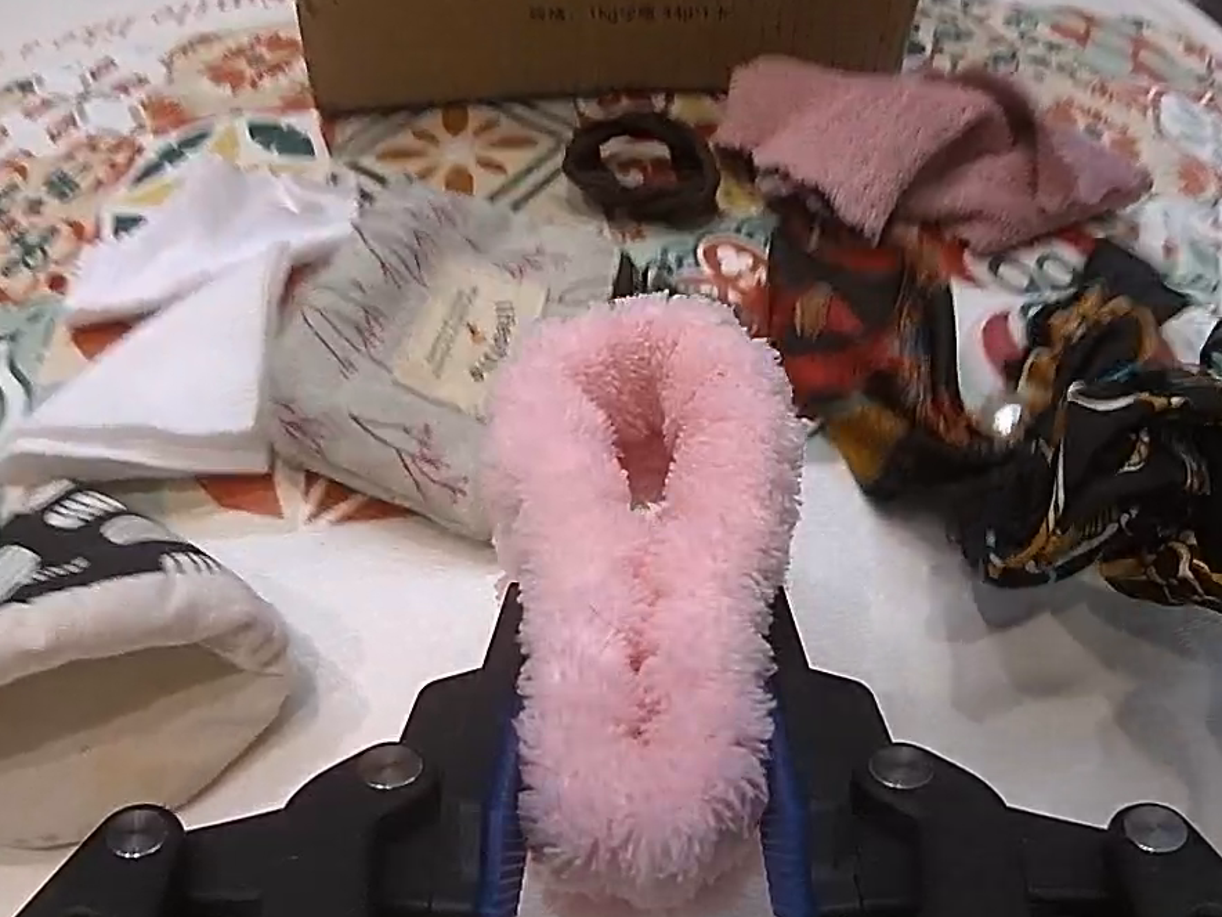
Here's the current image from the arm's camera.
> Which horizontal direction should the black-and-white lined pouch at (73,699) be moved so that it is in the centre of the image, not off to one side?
right
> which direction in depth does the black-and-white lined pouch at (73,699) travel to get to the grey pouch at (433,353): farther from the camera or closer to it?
farther
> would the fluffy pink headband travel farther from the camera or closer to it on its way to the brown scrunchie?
farther
